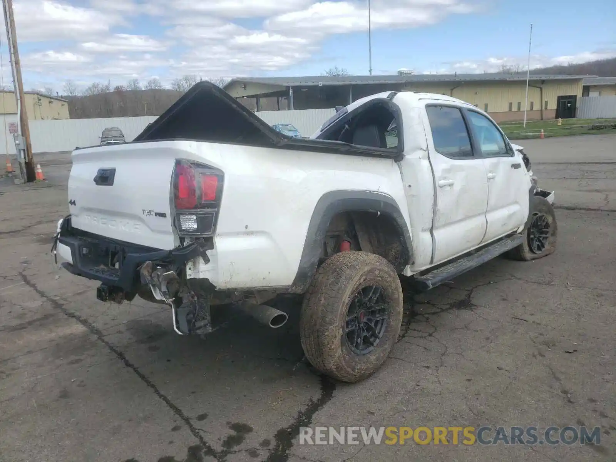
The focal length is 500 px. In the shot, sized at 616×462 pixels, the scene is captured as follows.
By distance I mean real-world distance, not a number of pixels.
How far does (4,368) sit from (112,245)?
1.55m

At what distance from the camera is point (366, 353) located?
3441mm

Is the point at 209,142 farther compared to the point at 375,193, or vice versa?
the point at 375,193

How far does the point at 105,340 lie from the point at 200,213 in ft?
7.66

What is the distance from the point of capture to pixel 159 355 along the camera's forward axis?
158 inches

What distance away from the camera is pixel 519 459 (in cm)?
260

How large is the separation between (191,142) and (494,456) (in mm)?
2330

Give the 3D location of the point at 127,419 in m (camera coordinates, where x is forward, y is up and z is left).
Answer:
(3.10, -1.18, 1.13)

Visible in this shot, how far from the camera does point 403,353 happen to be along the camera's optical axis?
152 inches

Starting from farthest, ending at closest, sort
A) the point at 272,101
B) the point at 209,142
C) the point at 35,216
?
the point at 272,101 → the point at 35,216 → the point at 209,142

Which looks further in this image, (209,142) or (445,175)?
(445,175)

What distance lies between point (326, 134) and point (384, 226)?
5.22ft

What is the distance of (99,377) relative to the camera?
368cm

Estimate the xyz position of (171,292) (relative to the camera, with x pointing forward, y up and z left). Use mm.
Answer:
(2686, -333, 738)

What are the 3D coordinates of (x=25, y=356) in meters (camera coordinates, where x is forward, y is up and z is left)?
(4.07, -1.03, 2.32)

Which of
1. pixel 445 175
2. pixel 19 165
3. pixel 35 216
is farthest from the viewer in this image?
pixel 19 165

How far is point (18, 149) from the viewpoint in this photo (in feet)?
57.1

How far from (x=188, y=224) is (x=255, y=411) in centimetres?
131

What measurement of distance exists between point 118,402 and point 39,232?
6785 millimetres

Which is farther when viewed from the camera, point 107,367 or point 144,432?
point 107,367

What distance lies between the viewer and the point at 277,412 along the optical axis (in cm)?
311

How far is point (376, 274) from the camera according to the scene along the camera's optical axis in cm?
340

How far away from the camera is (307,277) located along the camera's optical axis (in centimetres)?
310
